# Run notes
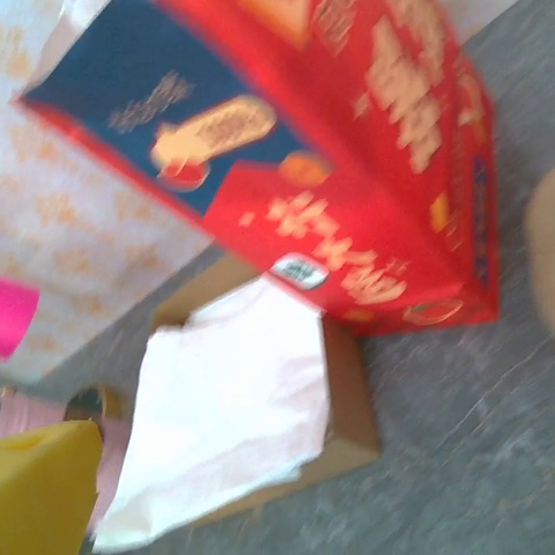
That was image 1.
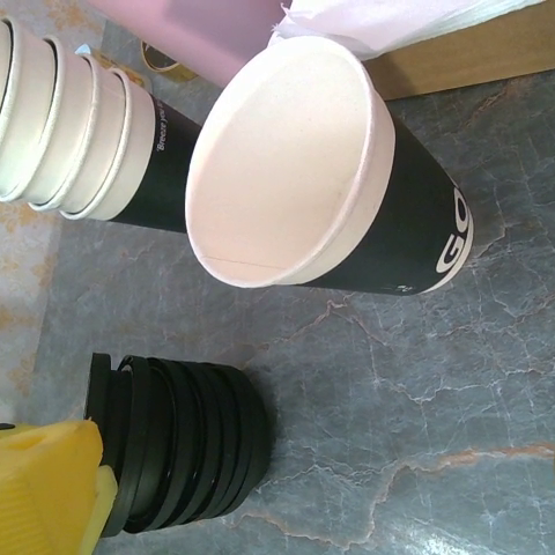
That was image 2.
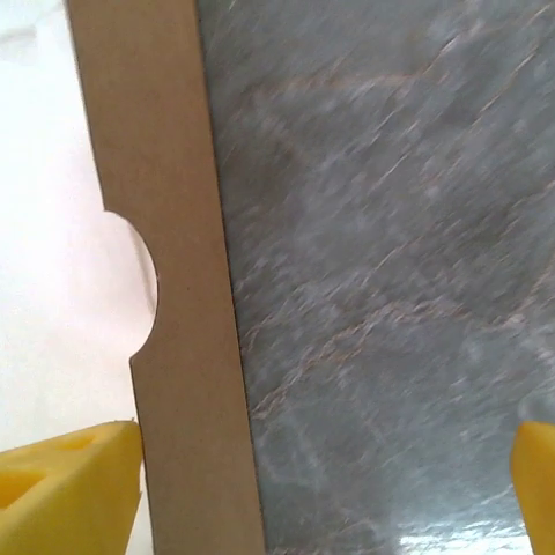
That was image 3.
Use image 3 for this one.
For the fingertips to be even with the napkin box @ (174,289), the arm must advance 3.8 cm.
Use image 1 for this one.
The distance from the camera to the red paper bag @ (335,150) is 17.9 cm.
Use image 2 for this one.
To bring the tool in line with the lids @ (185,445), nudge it left.
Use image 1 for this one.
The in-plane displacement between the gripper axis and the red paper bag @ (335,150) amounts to 0.3 cm right and 3.8 cm up.
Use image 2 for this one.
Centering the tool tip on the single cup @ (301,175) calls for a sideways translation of 1.2 cm left.
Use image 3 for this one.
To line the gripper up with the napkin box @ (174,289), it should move 4.1 cm left and 1.6 cm up.
